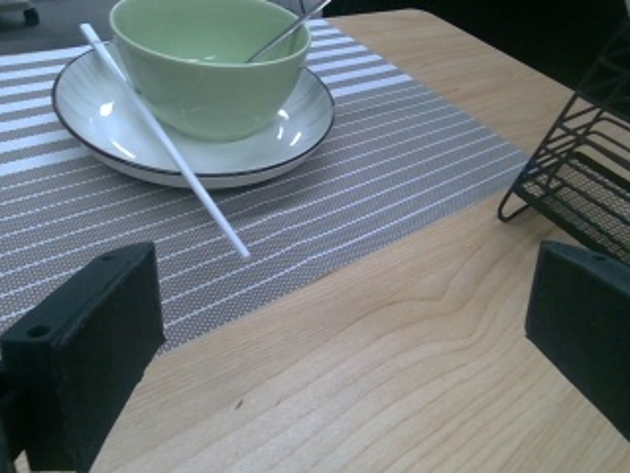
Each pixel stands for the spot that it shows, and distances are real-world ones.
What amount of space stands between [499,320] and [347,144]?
164 millimetres

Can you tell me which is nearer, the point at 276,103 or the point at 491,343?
the point at 491,343

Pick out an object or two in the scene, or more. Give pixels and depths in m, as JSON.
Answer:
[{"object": "plate", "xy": [107, 127], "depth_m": 0.272}]

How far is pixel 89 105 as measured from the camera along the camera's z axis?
0.27 m

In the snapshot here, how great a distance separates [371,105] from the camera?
1.215ft

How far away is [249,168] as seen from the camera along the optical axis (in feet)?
0.89

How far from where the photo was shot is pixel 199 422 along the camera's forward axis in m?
0.17

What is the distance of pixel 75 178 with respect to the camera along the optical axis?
0.819 feet

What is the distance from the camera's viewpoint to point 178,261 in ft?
0.73

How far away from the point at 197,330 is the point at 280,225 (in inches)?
3.24

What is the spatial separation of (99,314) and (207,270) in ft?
0.51

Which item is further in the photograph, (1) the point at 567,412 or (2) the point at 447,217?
(2) the point at 447,217

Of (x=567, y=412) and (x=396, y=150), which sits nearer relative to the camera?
(x=567, y=412)

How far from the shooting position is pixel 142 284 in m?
0.08

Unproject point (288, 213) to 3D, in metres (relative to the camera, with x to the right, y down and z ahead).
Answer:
(-0.017, -0.014, 0.261)

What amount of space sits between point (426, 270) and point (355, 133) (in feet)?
0.45

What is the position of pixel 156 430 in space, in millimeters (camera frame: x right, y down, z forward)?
(-63, 76, 165)

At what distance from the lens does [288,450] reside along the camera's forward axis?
16.9cm
